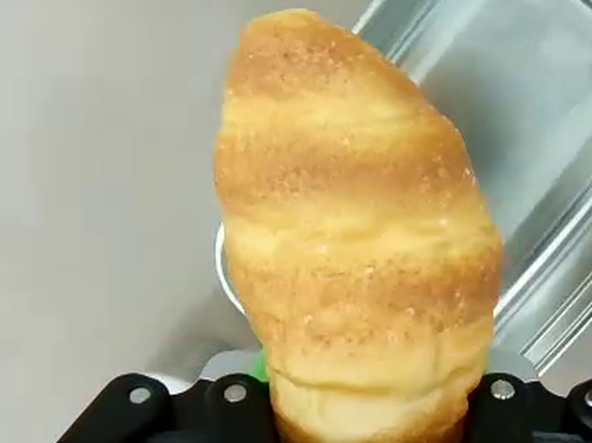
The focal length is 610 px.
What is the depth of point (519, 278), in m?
0.251
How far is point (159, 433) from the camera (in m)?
0.091
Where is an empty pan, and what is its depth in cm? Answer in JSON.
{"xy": [591, 87], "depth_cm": 23.6}
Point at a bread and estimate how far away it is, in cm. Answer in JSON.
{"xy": [352, 261], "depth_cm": 9.4}
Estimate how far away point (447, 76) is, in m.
0.243
